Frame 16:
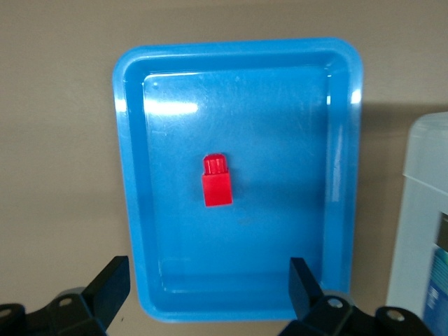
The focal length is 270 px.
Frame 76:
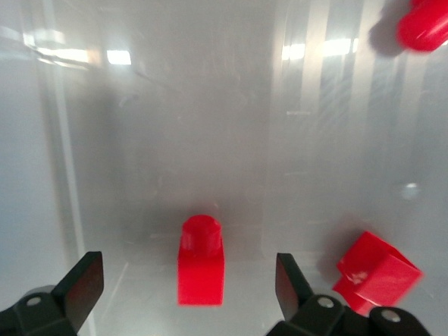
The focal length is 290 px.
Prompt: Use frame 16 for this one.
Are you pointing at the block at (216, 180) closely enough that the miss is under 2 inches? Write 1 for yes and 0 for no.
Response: 1

